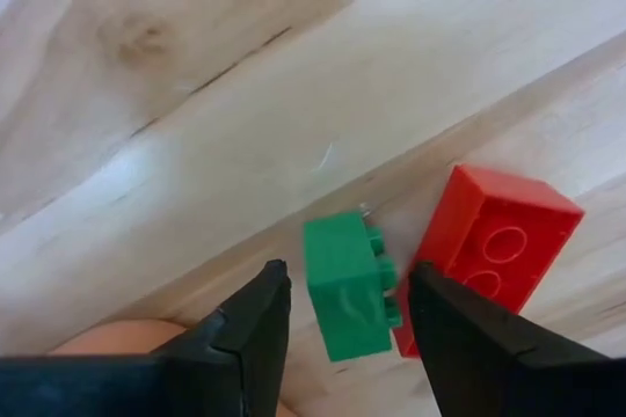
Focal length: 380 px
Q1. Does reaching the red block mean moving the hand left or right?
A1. right

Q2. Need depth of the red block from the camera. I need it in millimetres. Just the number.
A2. 103

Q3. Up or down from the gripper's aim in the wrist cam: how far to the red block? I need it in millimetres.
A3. 18 up

